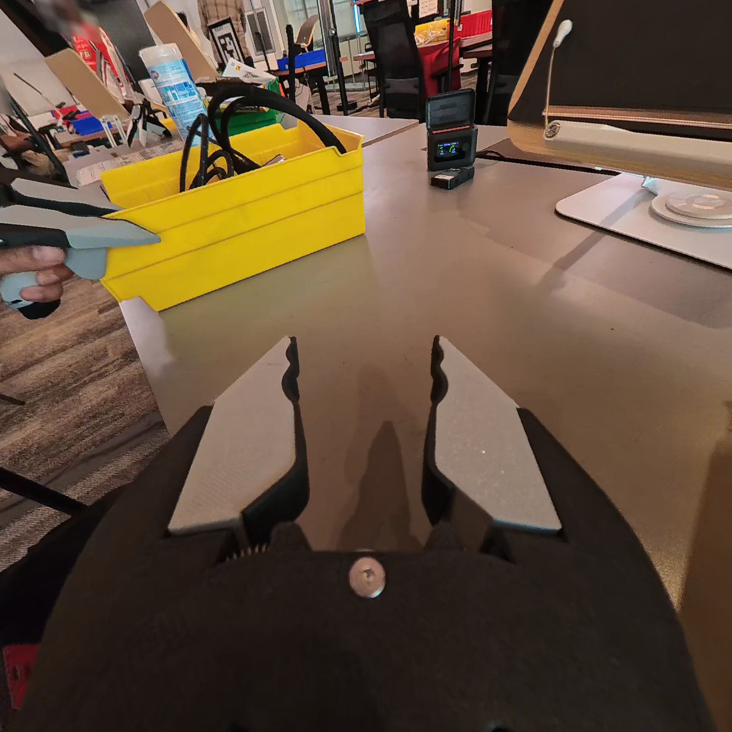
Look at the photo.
the spot at column 124, row 245 distance to camera: 26.4 cm
the bin at column 237, row 237 distance to camera: 31.8 cm
the lit screen at column 451, row 147 distance to camera: 48.3 cm
